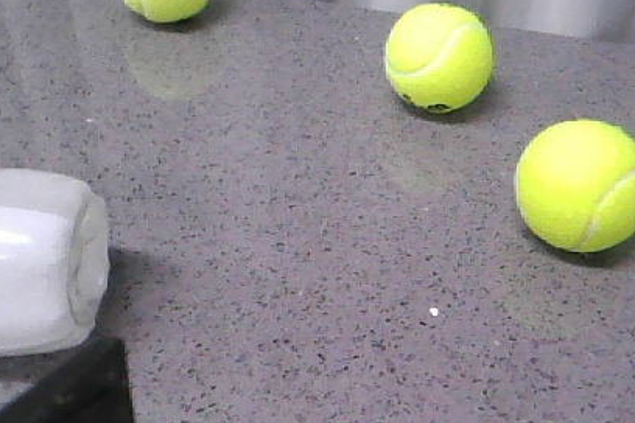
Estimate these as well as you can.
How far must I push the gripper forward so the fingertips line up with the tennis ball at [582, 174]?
Approx. 24 centimeters
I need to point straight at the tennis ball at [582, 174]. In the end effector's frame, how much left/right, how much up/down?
Right 9 centimeters; down 6 centimeters
